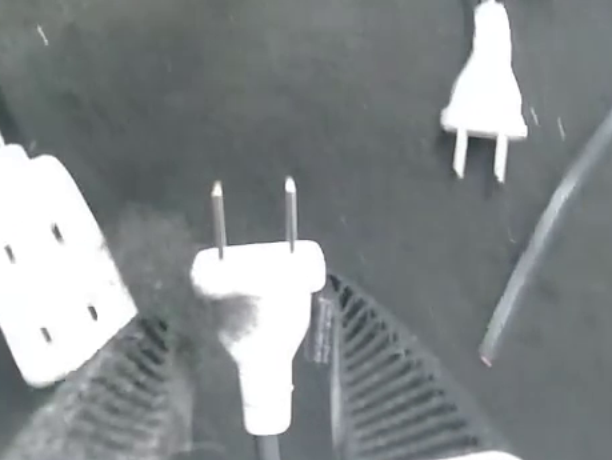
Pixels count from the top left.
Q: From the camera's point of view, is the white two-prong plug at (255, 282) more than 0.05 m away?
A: Yes.
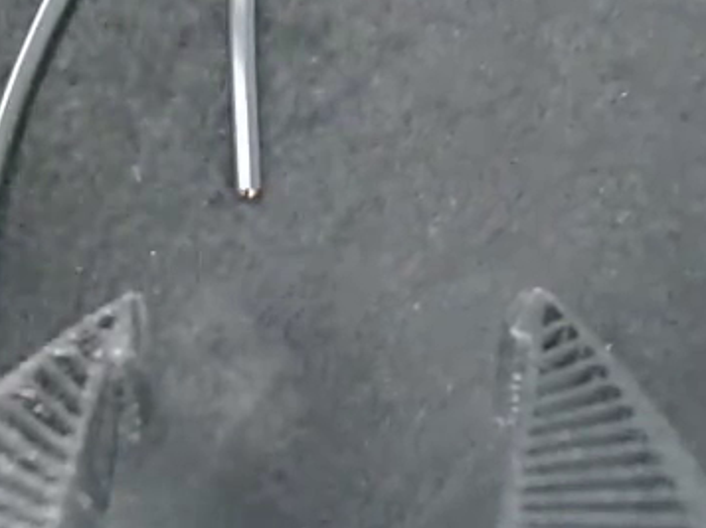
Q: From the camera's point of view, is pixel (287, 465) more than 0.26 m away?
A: No.
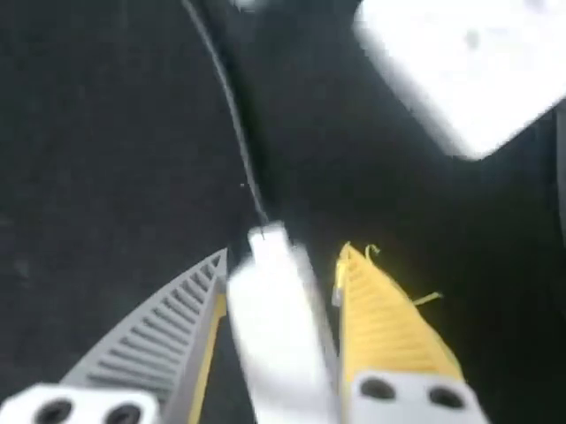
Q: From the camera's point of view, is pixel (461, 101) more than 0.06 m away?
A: Yes.
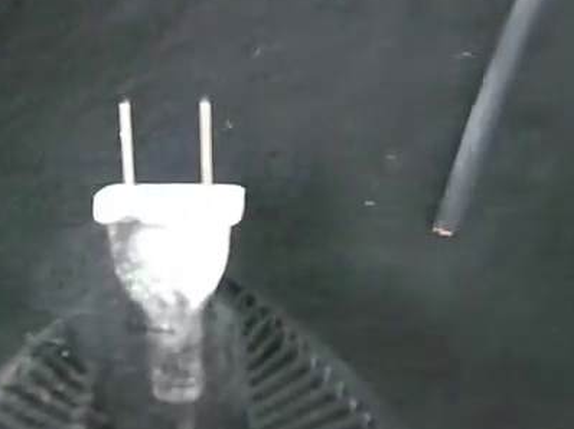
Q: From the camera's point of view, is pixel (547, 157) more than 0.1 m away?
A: Yes.
